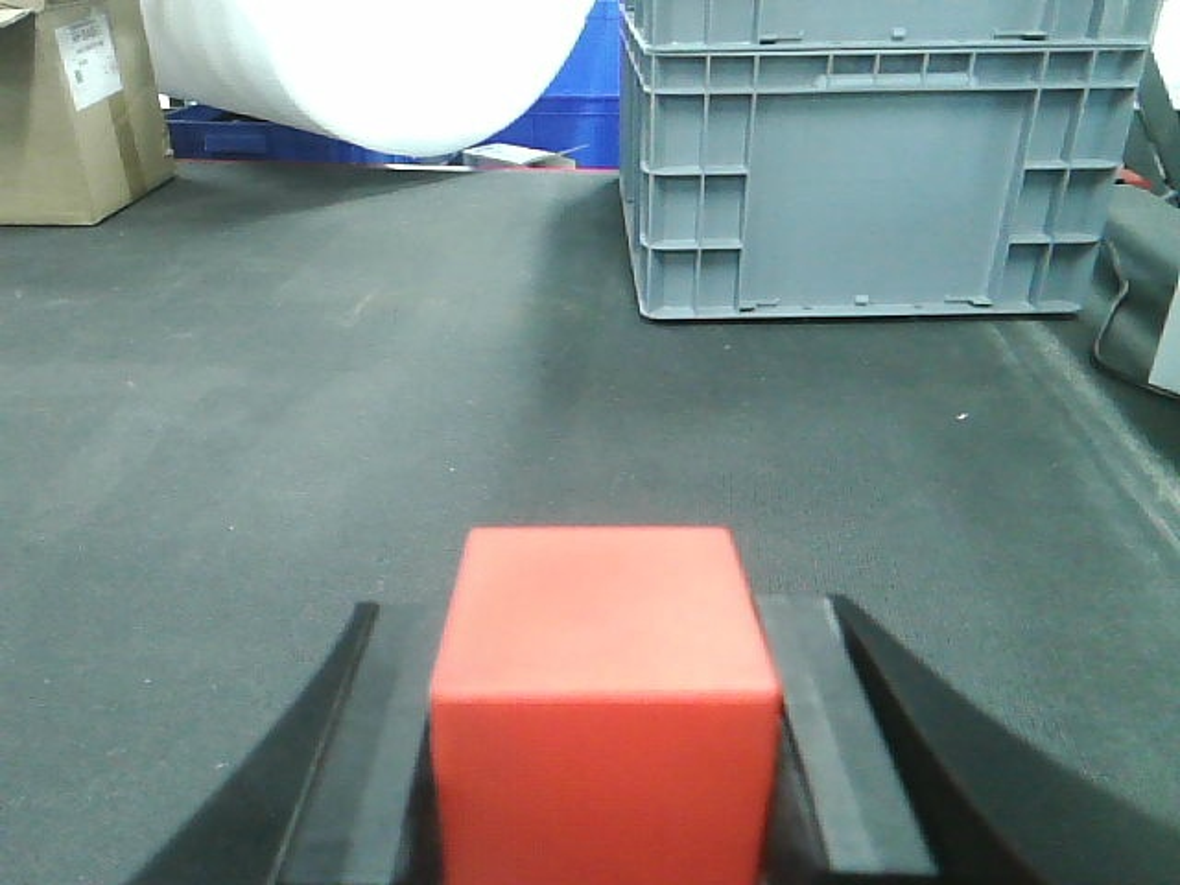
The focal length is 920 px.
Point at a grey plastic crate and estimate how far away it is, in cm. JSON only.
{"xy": [867, 155], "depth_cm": 78.9}
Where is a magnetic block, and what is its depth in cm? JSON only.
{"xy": [603, 701], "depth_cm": 8.6}
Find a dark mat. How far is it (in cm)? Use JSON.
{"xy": [371, 408], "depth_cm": 70.6}
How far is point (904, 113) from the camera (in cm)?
77.2
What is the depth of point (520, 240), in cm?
107.8
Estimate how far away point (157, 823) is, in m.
0.379
